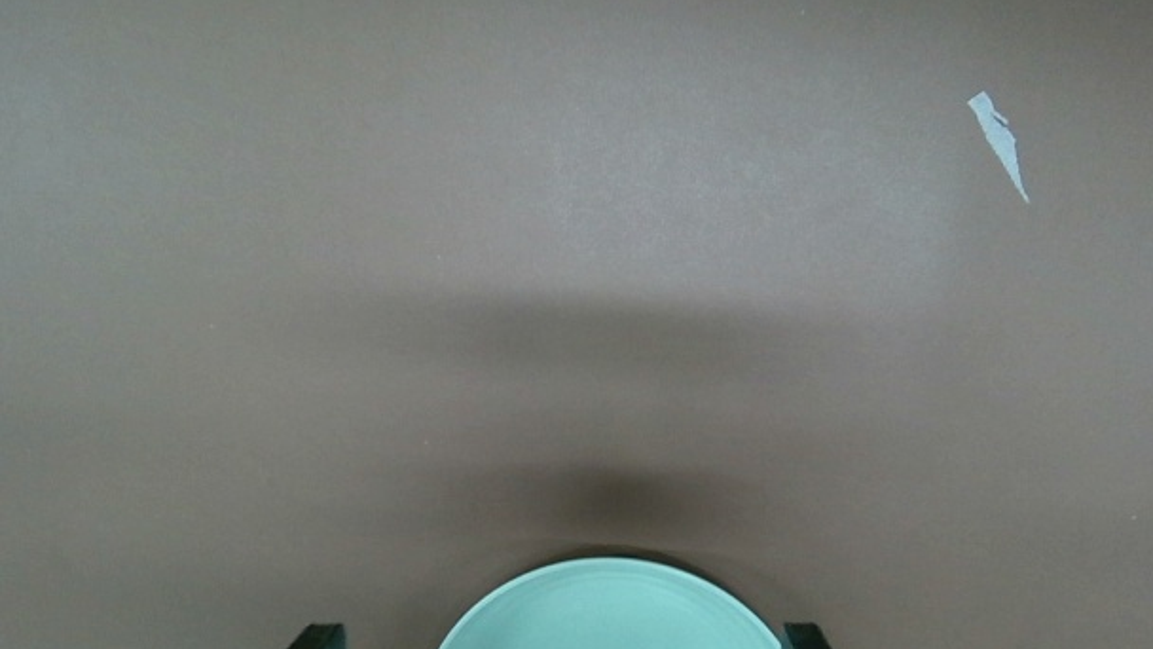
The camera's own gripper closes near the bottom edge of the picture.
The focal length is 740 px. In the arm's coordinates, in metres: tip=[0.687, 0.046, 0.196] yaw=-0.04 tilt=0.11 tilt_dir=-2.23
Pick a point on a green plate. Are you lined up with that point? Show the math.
Green plate: at (566, 632)
Spot straight below the gripper: (618, 413)
Gap right in the picture ≈ -0.028 m
Gap up in the picture ≈ -0.113 m
Picture right, in the arm's axes = (cos(yaw), sin(yaw)) = (cos(-0.04), sin(-0.04)) = (0.999, -0.040)
Picture up, in the arm's axes = (-sin(yaw), cos(yaw)) = (0.040, 0.999)
Move = gap right * picture right + gap up * picture up = -0.028 * (0.999, -0.040) + (-0.113) * (0.040, 0.999) = (-0.032, -0.112) m
Goal = tip + move = (0.687, 0.046) + (-0.032, -0.112) = (0.655, -0.066) m
Distance to move = sqrt((-0.032)^2 + (-0.112)^2) = 0.116 m
Lined up (within 0.02 m)? 0.116 >= 0.02, so no
